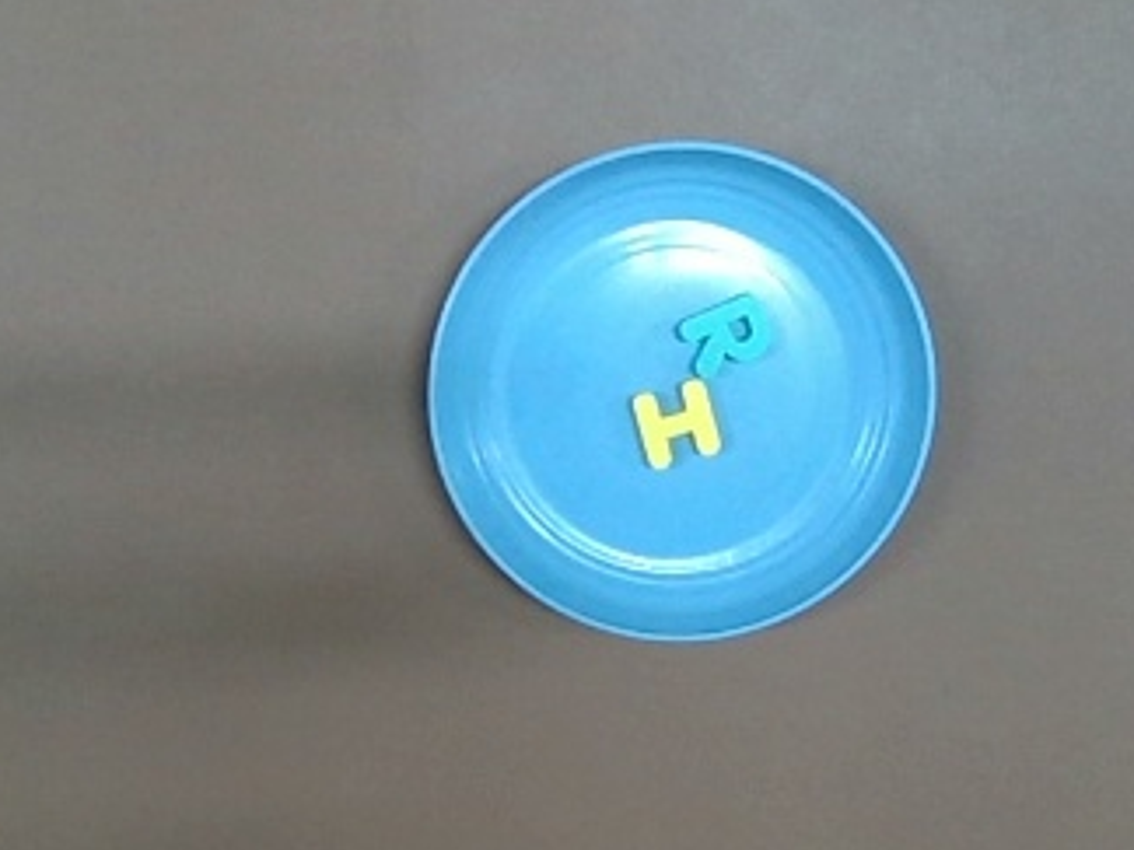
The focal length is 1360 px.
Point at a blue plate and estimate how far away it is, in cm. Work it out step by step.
Location: (547, 522)
Endpoints: (428, 391), (939, 391)
Apparent span = 939 - 428 = 511 px
Physical span ≈ 19.9 cm
Depth = focal length · physical span / apparent span = 1360 · 19.9 / 511 = 53.0 cm
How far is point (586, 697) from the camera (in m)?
0.576
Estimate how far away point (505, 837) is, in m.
0.588
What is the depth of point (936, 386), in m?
0.548
